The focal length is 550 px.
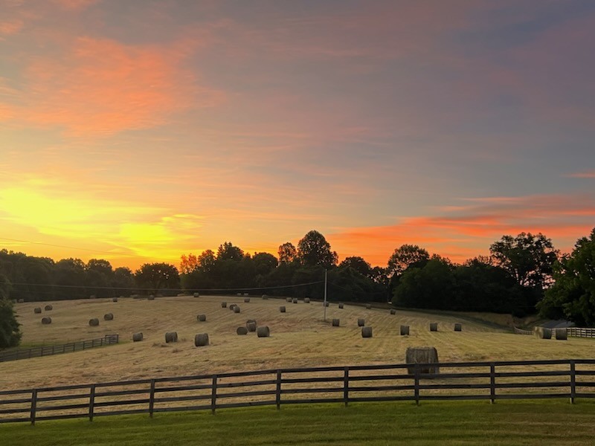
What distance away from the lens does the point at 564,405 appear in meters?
18.2

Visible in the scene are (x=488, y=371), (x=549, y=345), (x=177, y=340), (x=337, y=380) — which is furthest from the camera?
(x=177, y=340)

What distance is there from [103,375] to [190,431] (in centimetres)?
1840

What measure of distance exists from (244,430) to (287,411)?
227 cm

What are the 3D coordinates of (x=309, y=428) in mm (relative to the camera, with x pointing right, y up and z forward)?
(364, -6489, 17219)

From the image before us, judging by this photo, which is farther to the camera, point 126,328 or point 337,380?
point 126,328

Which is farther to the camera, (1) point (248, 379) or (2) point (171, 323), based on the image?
(2) point (171, 323)

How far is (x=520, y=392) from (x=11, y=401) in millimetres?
19975

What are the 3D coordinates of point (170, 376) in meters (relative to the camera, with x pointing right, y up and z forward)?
(-7.47, -9.05, 32.16)

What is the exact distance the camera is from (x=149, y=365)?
36750 mm

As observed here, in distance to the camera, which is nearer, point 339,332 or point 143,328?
point 339,332

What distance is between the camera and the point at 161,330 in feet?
211

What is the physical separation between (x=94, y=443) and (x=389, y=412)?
971 cm

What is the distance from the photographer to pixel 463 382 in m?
24.8

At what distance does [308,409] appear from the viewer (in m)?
19.3

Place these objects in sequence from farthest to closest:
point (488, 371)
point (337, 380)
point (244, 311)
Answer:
point (244, 311), point (488, 371), point (337, 380)

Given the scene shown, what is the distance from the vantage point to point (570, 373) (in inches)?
731

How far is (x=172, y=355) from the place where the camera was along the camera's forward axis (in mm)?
41375

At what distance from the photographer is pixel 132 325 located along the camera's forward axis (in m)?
68.9

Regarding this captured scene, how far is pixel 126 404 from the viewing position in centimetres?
2162

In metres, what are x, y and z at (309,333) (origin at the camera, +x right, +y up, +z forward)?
(1.18, -11.26, 55.66)

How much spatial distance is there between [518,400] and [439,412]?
335 cm

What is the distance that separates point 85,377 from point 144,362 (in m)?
4.95
